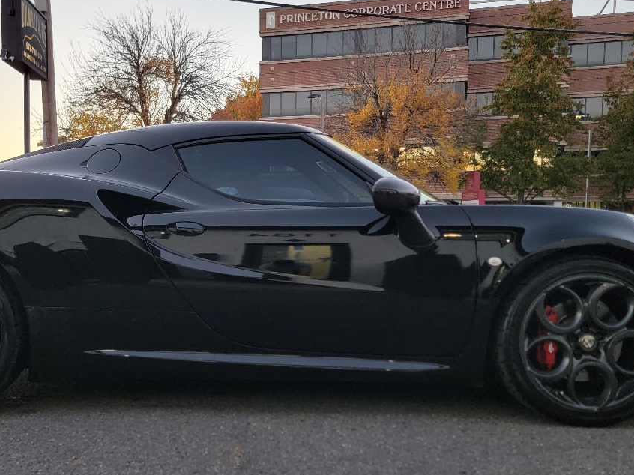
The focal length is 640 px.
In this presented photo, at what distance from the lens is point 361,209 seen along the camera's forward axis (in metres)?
2.67

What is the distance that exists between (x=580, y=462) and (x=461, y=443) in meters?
0.39

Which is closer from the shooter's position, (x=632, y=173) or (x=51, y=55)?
(x=51, y=55)

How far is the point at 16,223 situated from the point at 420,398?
192cm

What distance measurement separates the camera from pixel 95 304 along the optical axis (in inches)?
101

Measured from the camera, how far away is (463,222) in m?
2.67

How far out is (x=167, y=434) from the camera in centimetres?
240

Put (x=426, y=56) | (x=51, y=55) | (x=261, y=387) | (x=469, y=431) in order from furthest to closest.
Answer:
1. (x=426, y=56)
2. (x=51, y=55)
3. (x=261, y=387)
4. (x=469, y=431)

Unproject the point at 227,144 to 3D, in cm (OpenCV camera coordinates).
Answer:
(-41, -42, 288)

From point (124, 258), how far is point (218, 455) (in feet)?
2.89

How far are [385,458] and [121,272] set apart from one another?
125cm

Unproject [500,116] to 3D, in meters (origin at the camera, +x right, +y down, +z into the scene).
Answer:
(12.84, -8.54, 46.74)

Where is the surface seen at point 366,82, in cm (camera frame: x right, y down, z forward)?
(247, -786, 3287)

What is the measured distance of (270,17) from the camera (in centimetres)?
4972

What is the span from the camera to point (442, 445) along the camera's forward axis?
2381mm

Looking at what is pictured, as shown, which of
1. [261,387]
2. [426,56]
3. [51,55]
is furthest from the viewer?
[426,56]

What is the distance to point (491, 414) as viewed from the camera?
9.08 feet

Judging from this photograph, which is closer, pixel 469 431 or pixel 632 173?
pixel 469 431

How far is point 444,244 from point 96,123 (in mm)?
30568

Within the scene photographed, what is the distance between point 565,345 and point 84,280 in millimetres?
1953

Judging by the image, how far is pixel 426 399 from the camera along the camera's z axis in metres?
2.96

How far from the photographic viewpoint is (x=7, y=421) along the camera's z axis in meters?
2.51

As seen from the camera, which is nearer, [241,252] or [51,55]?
[241,252]
